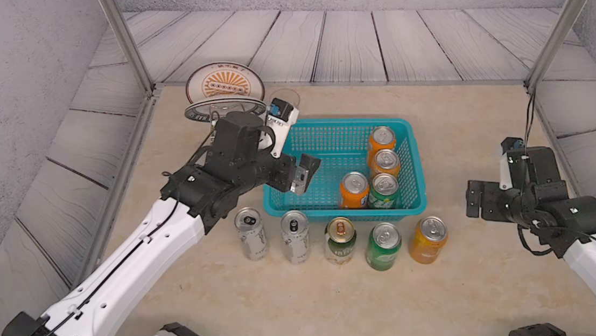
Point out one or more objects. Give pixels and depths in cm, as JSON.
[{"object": "green gold beer can", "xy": [339, 232], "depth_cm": 81.2}, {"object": "upright plate with sunburst", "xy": [209, 79], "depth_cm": 103.4}]
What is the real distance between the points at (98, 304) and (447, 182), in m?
0.816
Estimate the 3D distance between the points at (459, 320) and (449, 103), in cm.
59.5
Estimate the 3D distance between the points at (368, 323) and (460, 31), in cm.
77.6
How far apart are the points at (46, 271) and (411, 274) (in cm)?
74.8
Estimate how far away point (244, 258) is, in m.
0.882
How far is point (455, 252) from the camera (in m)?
0.901
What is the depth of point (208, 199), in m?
0.521
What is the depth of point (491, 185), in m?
0.710
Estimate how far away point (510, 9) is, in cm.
107.8
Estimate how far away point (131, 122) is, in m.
1.198
